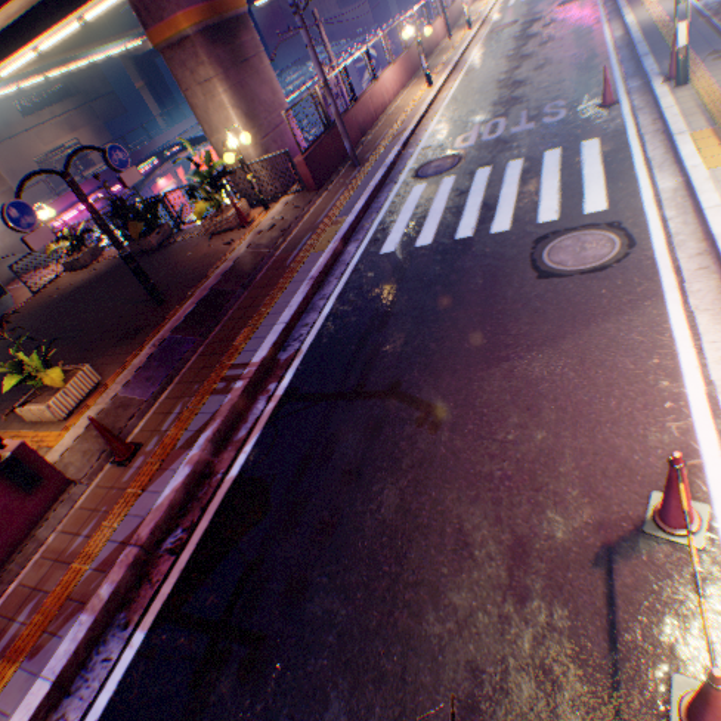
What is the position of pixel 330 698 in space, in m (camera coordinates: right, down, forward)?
(-0.24, 2.67, 3.84)

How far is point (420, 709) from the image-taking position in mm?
3555

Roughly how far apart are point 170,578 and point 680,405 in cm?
559

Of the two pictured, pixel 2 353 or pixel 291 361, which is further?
pixel 2 353

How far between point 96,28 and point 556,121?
1387 inches

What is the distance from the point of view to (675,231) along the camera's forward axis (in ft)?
21.3

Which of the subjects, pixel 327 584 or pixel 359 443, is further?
pixel 359 443

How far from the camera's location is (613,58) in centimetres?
1316

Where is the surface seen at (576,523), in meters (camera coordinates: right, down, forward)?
(1.85, 1.39, 4.11)

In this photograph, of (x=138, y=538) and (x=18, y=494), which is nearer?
(x=138, y=538)

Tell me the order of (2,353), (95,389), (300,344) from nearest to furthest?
(300,344) < (95,389) < (2,353)

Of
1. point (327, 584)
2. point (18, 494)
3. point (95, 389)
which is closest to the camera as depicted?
point (327, 584)

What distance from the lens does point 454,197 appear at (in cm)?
1014

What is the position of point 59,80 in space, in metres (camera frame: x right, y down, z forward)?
(-33.03, -30.83, 50.68)

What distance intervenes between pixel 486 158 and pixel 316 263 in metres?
4.99

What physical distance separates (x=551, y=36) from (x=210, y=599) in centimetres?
2194

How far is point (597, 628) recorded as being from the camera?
3.51 m

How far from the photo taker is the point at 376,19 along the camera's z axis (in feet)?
152

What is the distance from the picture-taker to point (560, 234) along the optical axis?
24.7ft

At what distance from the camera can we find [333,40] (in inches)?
1835

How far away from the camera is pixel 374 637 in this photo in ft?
13.3

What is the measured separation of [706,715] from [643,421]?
2453 mm

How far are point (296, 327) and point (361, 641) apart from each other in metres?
5.43
